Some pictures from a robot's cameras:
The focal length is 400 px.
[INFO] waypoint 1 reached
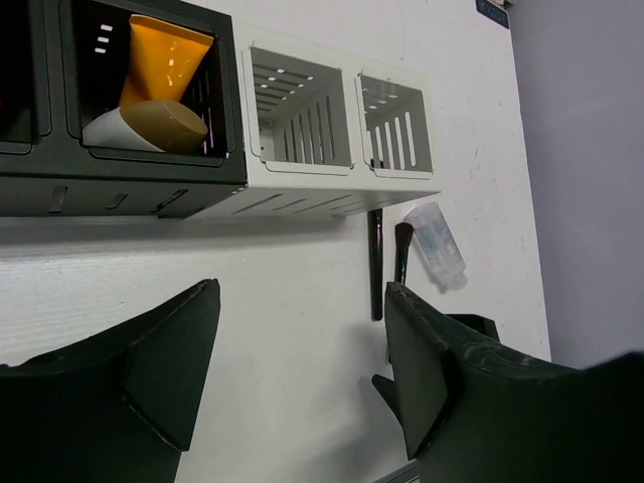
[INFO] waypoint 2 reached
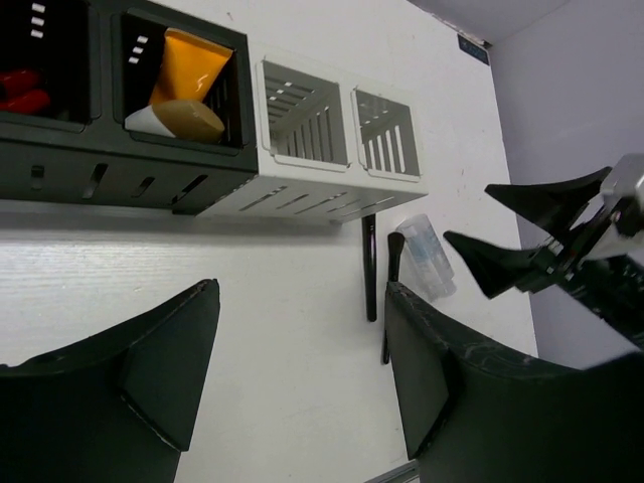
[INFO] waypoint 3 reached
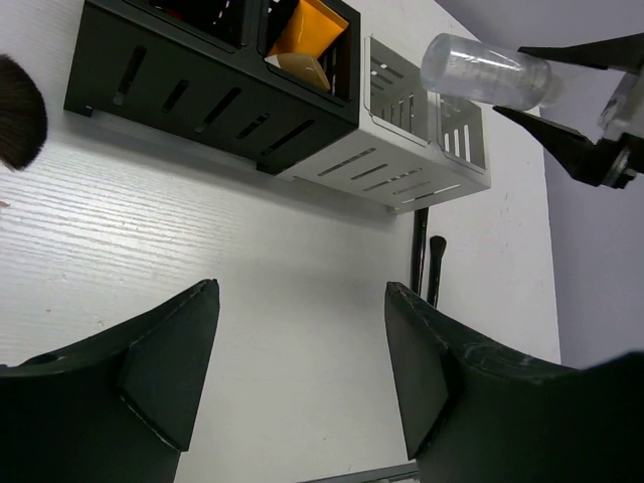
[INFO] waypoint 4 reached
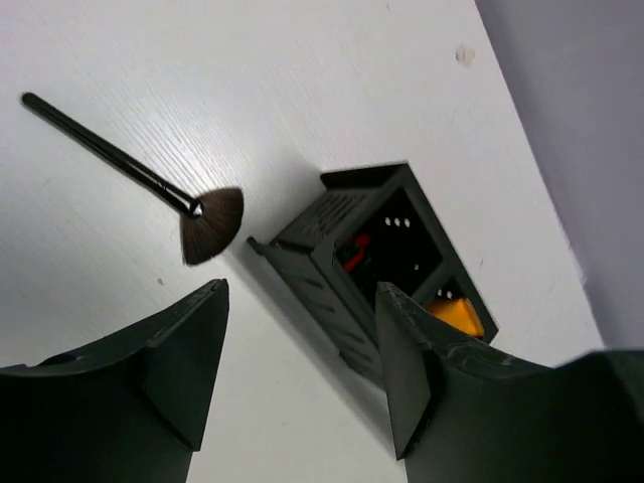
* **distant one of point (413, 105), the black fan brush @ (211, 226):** point (413, 105)
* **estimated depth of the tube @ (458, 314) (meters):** 0.348
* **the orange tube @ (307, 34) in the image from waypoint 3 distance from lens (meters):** 0.309
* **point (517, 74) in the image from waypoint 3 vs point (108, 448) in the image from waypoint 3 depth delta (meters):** 0.227
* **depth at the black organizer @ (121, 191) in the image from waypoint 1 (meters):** 0.218
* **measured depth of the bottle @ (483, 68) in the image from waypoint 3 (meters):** 0.291
